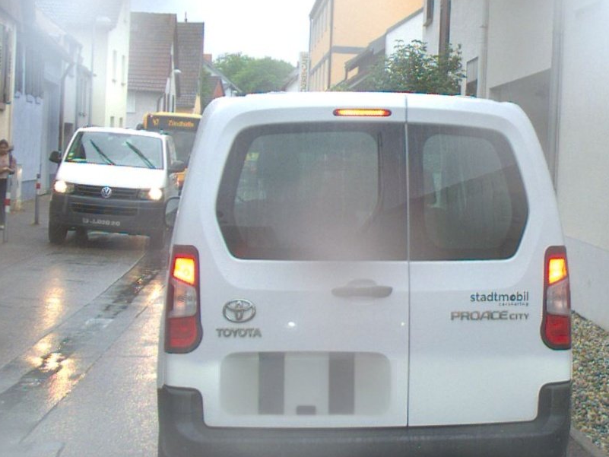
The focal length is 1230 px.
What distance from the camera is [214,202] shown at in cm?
497

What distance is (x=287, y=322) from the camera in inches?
194

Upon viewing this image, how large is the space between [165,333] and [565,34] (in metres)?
9.50

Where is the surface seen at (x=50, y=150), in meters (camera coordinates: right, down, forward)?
(-8.46, -2.53, 42.27)

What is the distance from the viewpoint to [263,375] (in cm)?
491

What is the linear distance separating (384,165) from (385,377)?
81 cm

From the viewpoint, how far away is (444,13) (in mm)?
27383

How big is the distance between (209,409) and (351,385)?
0.56 meters

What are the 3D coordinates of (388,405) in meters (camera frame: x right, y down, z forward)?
(0.34, 0.67, 4.91)

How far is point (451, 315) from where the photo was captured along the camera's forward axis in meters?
4.93

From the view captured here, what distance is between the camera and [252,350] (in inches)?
194

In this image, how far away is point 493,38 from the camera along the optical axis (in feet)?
63.2

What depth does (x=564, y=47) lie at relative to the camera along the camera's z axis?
13.6 meters

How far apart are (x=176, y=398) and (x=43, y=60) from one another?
33.3 meters

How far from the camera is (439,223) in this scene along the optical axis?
16.2 ft

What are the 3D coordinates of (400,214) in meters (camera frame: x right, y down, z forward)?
(0.39, -0.05, 4.93)
